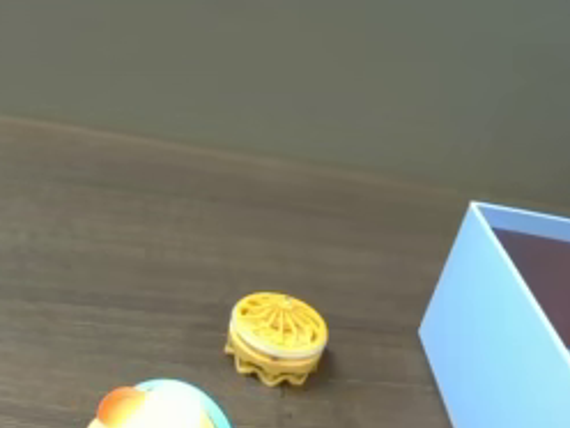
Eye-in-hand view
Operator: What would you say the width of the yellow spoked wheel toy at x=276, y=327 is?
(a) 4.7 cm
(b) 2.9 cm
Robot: (a) 4.7 cm
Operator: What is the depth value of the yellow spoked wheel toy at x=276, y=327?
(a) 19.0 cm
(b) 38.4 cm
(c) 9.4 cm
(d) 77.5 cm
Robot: (b) 38.4 cm
